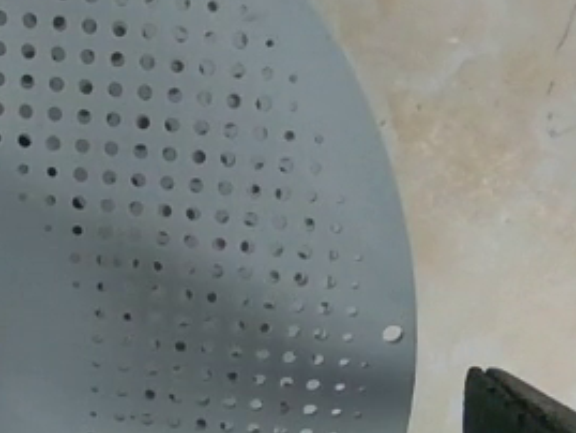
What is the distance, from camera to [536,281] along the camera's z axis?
0.739ft

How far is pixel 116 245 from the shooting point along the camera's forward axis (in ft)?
0.488

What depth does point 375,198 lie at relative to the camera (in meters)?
0.151

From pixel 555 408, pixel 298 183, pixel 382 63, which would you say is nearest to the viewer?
pixel 555 408

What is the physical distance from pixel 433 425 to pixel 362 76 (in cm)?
8.8

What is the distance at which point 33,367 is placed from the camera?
153mm

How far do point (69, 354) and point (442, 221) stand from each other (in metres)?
0.102

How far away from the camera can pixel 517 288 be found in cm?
22.5

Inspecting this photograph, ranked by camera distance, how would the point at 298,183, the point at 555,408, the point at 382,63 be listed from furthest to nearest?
the point at 382,63, the point at 298,183, the point at 555,408

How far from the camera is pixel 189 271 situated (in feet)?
0.494

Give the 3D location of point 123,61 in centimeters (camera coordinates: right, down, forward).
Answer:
(-2.6, -2.4, 14.2)

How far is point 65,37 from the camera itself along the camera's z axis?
14.0 cm

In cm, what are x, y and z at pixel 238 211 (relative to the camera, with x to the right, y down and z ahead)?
(-0.8, -0.1, 14.9)

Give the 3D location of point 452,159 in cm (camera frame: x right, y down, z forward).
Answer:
(3.7, -1.3, 21.7)

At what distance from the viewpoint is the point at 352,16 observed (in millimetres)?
208

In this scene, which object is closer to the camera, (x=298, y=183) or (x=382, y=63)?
(x=298, y=183)

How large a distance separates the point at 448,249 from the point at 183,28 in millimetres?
103

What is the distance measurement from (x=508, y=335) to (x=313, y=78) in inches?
4.25

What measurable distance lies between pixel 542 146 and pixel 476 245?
0.087 feet

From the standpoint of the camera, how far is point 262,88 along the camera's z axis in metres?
0.145

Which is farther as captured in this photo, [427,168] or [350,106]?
[427,168]

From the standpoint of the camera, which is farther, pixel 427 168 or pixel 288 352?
pixel 427 168
